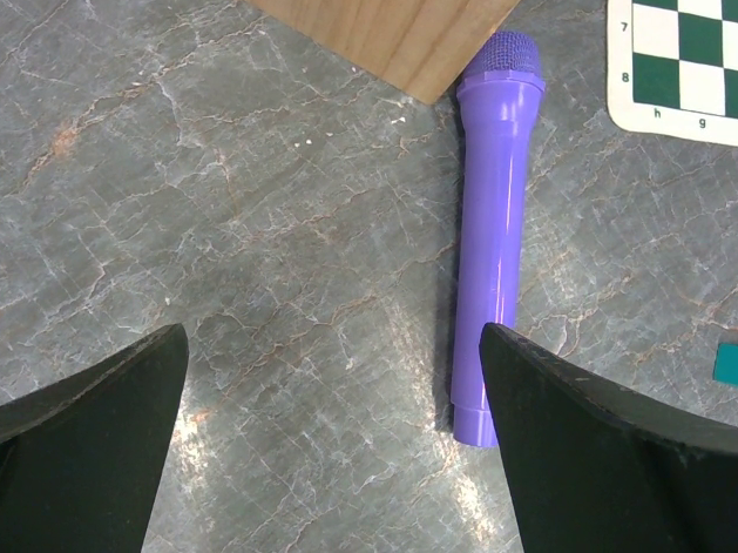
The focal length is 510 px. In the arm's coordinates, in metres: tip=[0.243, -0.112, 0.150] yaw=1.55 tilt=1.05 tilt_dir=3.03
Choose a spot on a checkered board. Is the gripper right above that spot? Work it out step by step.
Checkered board: pixel (717, 51)
Where the gripper would land: (296, 345)
Gap right in the picture ≈ 0.299 m
Gap up in the picture ≈ 0.210 m
Picture right, in the arm's axes = (cos(yaw), sin(yaw)) = (cos(1.55), sin(1.55)) = (0.021, 1.000)
Picture up, in the arm's axes = (-sin(yaw), cos(yaw)) = (-1.000, 0.021)
Move = gap right × picture right + gap up × picture up = 0.299 × (0.021, 1.000) + 0.210 × (-1.000, 0.021) = (-0.204, 0.303) m
Goal = tip + move = (0.243, -0.112) + (-0.204, 0.303) = (0.039, 0.191) m
Distance to move = √((-0.204)² + 0.303²) = 0.365 m
Lined up (within 0.02 m)? 0.365 ≥ 0.02, so no
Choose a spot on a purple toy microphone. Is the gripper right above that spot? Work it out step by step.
Purple toy microphone: pixel (499, 94)
Where the gripper would land: (296, 345)
Gap right in the picture ≈ 0.106 m
Gap up in the picture ≈ 0.137 m
Picture right, in the arm's axes = (cos(yaw), sin(yaw)) = (cos(1.55), sin(1.55)) = (0.021, 1.000)
Picture up, in the arm's axes = (-sin(yaw), cos(yaw)) = (-1.000, 0.021)
Move = gap right × picture right + gap up × picture up = 0.106 × (0.021, 1.000) + 0.137 × (-1.000, 0.021) = (-0.135, 0.109) m
Goal = tip + move = (0.243, -0.112) + (-0.135, 0.109) = (0.108, -0.003) m
Distance to move = √((-0.135)² + 0.109²) = 0.174 m
Lined up (within 0.02 m)? 0.174 ≥ 0.02, so no
